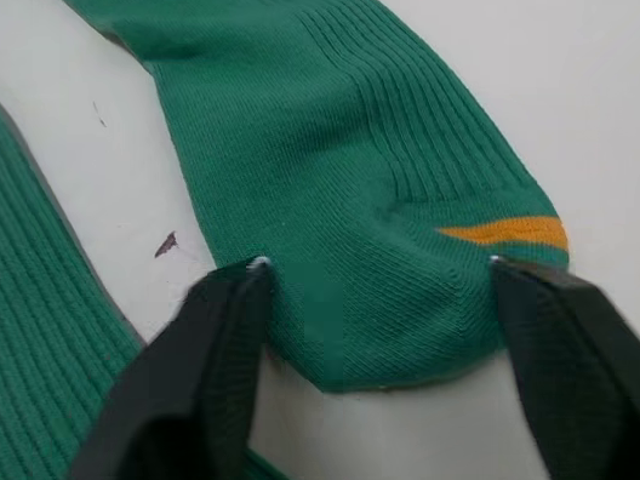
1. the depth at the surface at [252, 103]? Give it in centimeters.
Close to 12.4 centimeters.
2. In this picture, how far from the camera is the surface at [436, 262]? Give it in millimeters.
I'd estimate 99 millimeters.
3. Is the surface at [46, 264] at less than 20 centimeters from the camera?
Yep
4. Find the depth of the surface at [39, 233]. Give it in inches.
The surface at [39, 233] sits about 4.5 inches away.
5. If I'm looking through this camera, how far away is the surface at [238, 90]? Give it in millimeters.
About 129 millimeters from the camera.
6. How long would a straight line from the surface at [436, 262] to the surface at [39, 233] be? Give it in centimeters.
Close to 9.2 centimeters.
